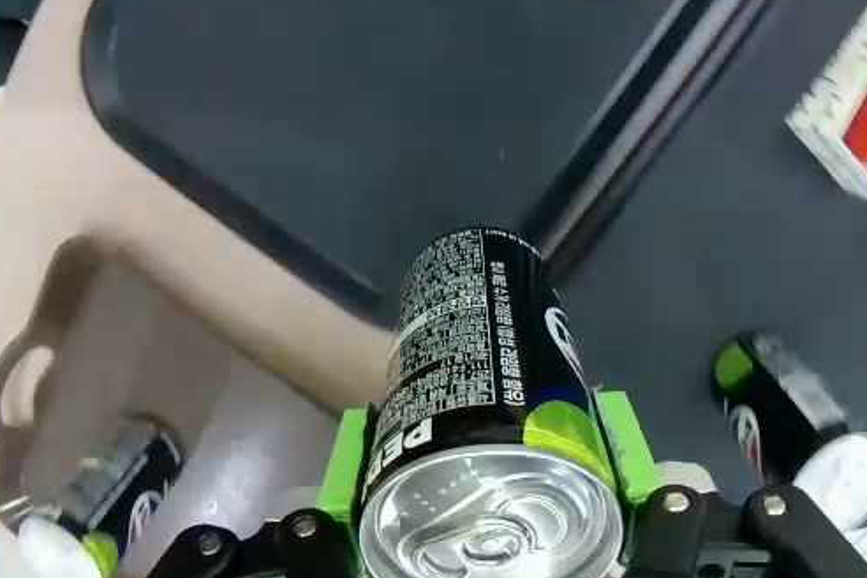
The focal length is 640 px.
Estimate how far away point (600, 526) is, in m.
0.113
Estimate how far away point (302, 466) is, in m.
0.362
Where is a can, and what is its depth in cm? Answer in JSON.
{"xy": [489, 487], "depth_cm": 11.1}
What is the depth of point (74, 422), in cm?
36.0
